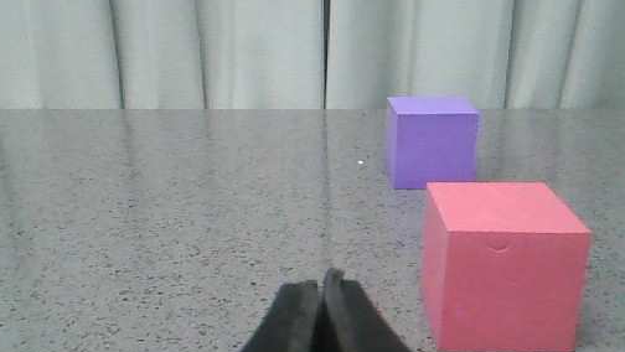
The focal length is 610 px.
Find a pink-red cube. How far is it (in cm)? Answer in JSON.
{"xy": [506, 246], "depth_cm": 25.2}
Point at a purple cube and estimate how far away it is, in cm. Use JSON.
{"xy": [432, 130], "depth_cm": 44.9}
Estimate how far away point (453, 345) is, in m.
0.271
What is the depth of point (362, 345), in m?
0.091
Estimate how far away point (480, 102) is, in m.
0.708
